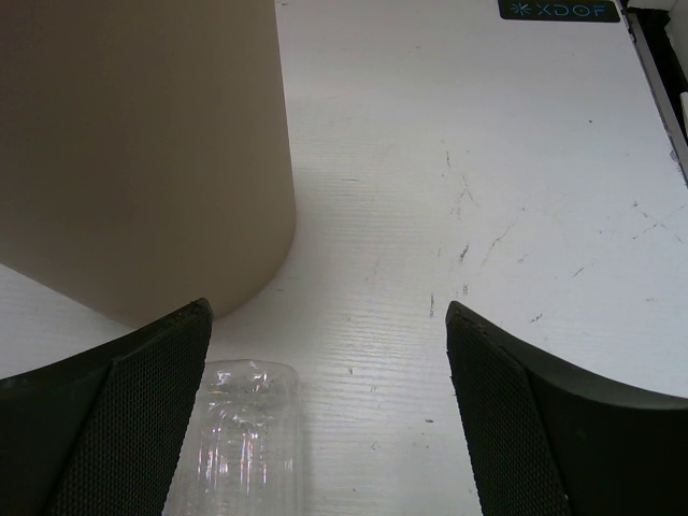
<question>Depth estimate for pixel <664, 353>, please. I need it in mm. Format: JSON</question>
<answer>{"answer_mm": 247}</answer>
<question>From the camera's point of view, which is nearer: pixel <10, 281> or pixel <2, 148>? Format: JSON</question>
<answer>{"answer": "pixel <2, 148>"}</answer>
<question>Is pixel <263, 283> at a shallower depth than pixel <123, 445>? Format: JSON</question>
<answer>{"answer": false}</answer>
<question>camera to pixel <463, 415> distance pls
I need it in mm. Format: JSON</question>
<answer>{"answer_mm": 126}</answer>
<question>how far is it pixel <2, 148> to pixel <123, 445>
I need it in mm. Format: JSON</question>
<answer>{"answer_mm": 78}</answer>
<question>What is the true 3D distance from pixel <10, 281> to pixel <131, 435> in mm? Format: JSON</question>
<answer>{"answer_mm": 252}</answer>
